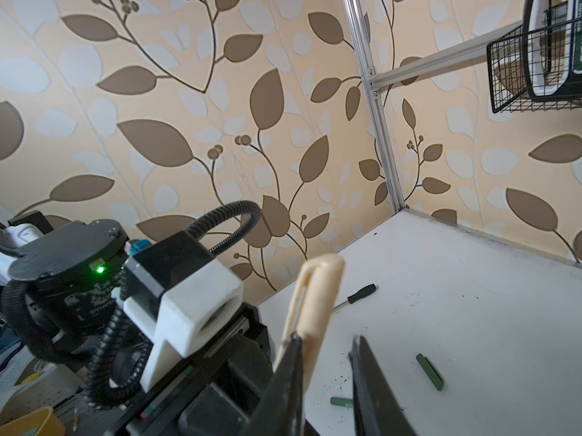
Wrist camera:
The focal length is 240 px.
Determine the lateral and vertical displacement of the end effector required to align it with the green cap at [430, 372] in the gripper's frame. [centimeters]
17.0cm right, then 31.1cm down
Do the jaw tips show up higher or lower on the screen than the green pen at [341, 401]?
higher
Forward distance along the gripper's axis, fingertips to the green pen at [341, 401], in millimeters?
170mm
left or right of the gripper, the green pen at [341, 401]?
right
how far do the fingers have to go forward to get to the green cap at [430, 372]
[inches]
7.1in
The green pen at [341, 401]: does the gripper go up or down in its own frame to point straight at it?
down
